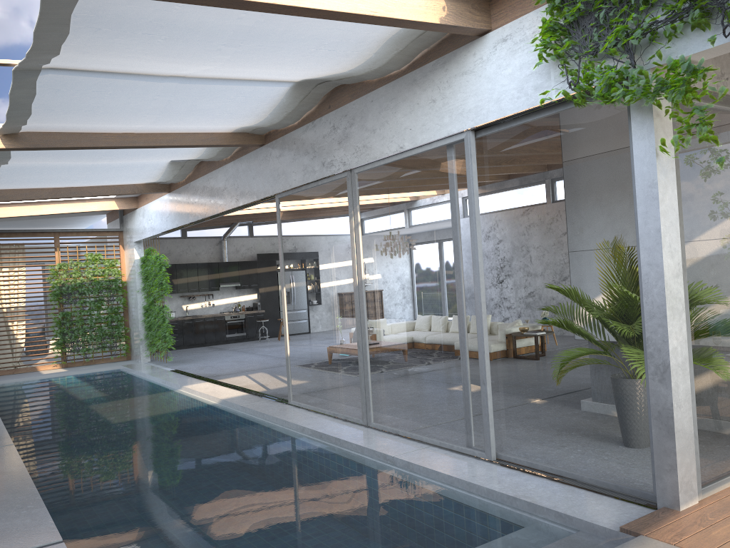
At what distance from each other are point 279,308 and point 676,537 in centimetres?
1596

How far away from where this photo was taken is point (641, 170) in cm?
395

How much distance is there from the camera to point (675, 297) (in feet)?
12.9

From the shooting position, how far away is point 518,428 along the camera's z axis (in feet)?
16.5

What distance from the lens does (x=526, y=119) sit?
15.8ft

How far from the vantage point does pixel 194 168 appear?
10.8 meters

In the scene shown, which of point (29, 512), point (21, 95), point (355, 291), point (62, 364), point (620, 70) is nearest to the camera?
point (620, 70)

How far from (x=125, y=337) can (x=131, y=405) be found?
6130 mm

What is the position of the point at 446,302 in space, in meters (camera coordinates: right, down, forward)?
(0.72, 0.25, 5.56)

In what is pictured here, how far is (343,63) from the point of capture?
18.4ft

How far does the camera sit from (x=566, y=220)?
4.56m

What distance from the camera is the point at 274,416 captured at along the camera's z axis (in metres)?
7.55

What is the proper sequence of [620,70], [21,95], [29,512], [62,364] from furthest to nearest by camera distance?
[62,364] → [21,95] → [29,512] → [620,70]

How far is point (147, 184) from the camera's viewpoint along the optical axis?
38.5 feet

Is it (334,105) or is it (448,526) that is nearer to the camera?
(448,526)

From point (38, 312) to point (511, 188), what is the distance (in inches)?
717

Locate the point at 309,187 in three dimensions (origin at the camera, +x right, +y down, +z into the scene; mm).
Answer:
(-663, -1026, 7491)

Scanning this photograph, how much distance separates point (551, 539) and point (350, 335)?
11.5 feet

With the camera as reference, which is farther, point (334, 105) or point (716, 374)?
point (334, 105)

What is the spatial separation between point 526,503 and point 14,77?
17.1 ft

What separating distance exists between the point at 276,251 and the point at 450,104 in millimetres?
14276

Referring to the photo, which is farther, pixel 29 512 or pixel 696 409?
pixel 29 512

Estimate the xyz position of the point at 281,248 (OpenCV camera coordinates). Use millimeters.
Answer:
(-1075, -328, 8181)
